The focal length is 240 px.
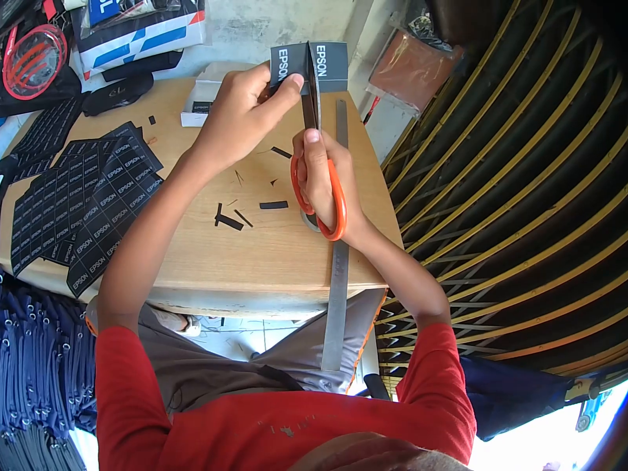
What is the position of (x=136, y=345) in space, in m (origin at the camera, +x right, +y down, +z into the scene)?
(-0.200, 0.129, 0.200)

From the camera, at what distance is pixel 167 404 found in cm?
31.8

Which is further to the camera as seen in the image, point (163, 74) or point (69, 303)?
point (69, 303)

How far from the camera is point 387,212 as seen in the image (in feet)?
1.405

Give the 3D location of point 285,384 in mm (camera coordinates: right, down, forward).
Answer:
(-48, 286, 395)

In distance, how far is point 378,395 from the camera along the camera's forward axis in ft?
1.447

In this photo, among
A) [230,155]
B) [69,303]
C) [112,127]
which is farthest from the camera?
[69,303]

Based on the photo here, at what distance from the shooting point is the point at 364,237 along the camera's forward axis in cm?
28.0

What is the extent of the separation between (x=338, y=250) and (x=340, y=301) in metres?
0.077

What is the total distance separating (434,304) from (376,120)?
2.333ft

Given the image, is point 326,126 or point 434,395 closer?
point 434,395

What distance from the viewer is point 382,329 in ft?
3.529

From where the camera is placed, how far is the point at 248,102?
173 millimetres

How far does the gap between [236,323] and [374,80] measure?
3.375 feet

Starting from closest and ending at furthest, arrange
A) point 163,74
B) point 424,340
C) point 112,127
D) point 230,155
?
point 230,155 < point 424,340 < point 112,127 < point 163,74

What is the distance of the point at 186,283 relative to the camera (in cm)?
29.1

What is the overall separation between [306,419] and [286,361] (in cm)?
21.9

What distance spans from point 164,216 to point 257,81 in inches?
6.14

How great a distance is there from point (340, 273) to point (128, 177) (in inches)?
15.55

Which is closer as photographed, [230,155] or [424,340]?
[230,155]

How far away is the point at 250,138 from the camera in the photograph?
0.629 feet

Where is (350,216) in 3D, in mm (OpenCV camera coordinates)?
(40, -20, 261)

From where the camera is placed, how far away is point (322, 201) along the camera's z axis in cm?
23.7
